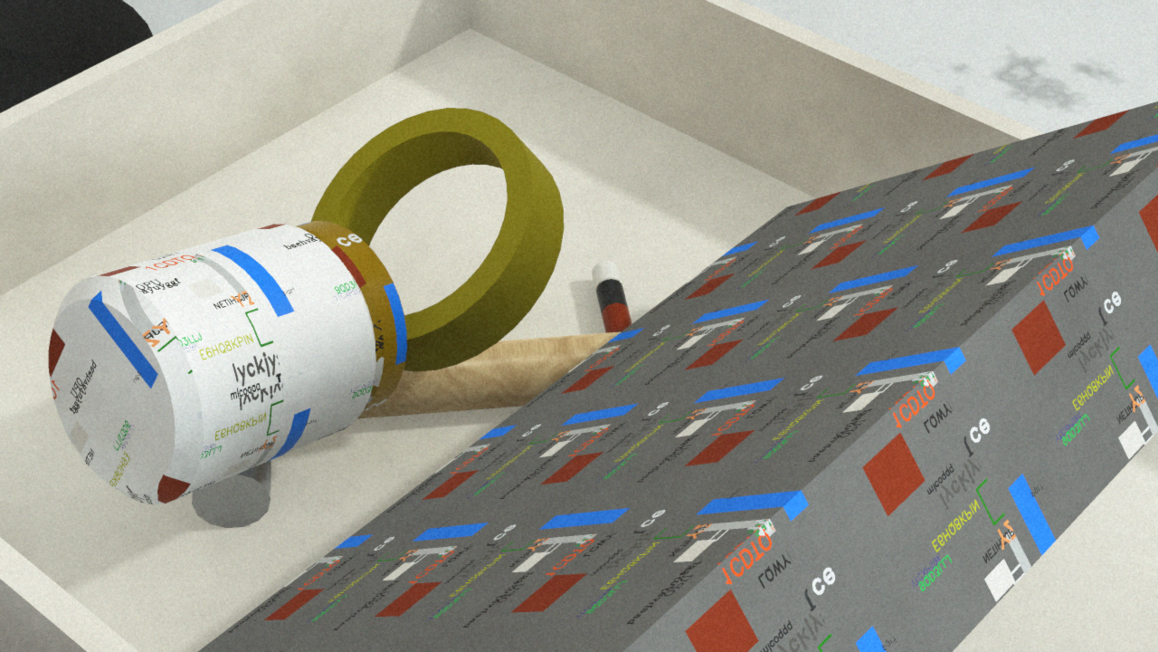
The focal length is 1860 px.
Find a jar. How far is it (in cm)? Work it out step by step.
Location: (224, 356)
Edges: (59, 418), (392, 280)
Span in the image = sqrt((392 - 59)^2 + (418 - 280)^2) = 360 px
Actual span: about 11.8 cm
Distance = focal length * actual span / span in the image = 1860 * 11.8 / 360 = 61.0 cm
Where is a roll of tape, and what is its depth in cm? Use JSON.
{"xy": [512, 252], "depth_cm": 64.3}
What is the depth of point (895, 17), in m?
0.920
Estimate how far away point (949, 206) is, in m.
0.589
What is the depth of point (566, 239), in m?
0.779
